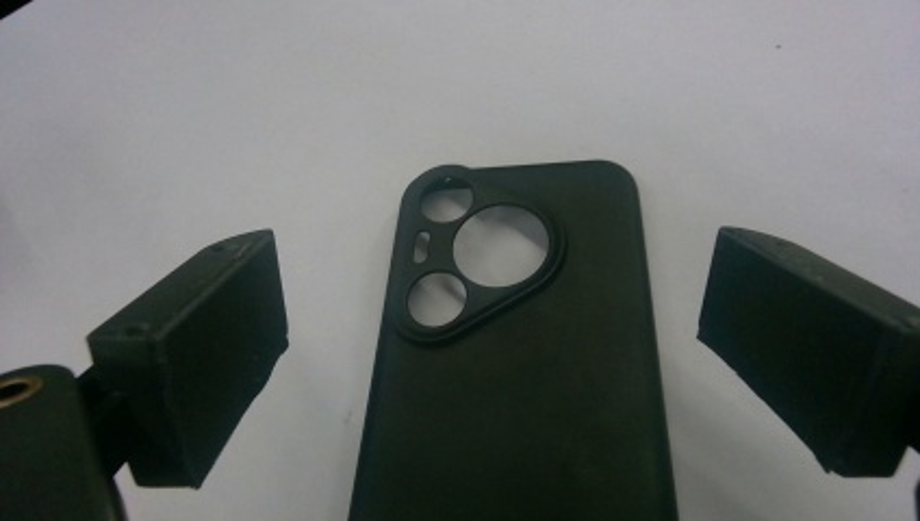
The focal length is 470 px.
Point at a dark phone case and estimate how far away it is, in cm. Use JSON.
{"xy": [515, 430], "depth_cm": 11.6}
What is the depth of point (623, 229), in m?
0.14
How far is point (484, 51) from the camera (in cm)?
20.8
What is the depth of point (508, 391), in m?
0.12
